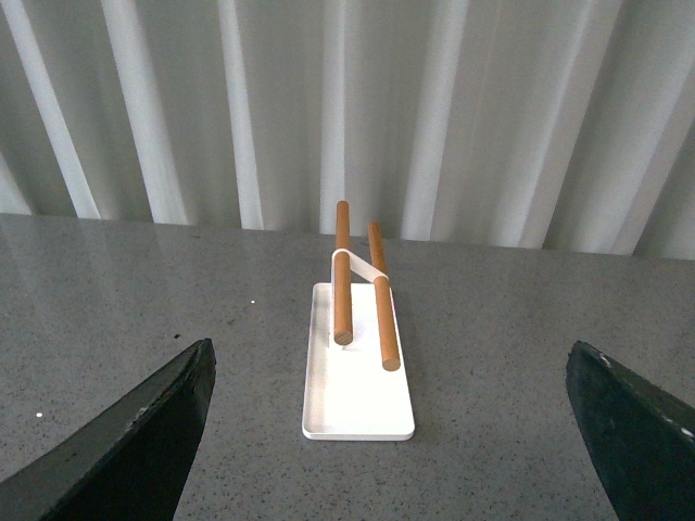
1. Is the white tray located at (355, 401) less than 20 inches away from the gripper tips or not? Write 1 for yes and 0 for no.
1
